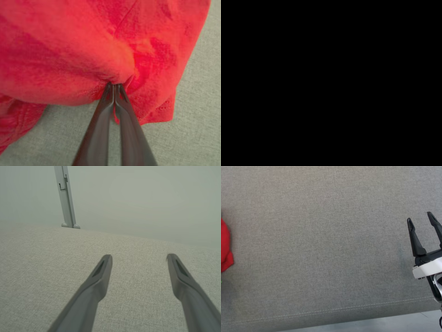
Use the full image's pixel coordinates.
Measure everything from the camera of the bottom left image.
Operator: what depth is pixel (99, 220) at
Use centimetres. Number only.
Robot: 75
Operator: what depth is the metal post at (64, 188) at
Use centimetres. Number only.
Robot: 73
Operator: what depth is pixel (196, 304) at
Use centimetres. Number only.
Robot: 6
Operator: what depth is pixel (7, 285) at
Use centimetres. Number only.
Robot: 25
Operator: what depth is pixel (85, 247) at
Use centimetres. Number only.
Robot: 35
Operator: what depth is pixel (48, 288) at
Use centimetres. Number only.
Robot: 24
